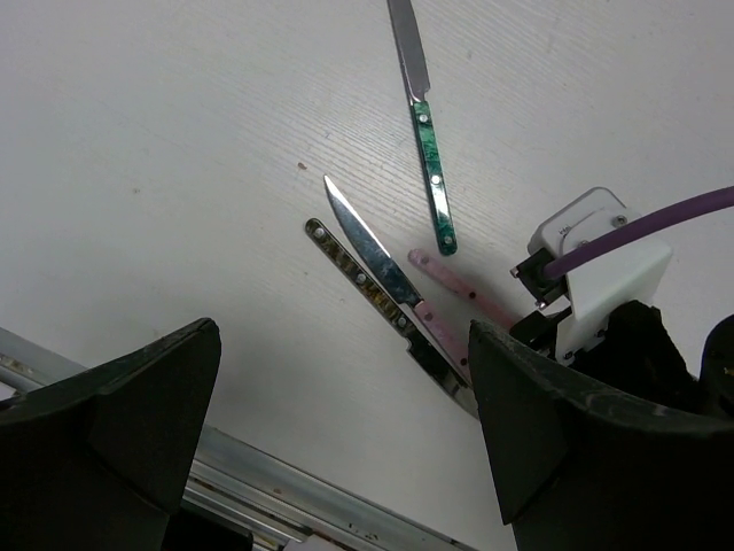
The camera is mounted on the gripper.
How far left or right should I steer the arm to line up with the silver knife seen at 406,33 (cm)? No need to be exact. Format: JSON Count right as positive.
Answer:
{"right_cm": 4}
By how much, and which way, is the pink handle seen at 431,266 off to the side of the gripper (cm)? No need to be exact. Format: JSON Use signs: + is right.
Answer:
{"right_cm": 6}
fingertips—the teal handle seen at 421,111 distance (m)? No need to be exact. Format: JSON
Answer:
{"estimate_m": 0.24}
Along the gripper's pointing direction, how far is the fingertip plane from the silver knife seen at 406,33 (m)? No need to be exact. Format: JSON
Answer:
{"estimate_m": 0.27}
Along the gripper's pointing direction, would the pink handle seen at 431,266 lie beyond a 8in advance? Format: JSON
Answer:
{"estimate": false}
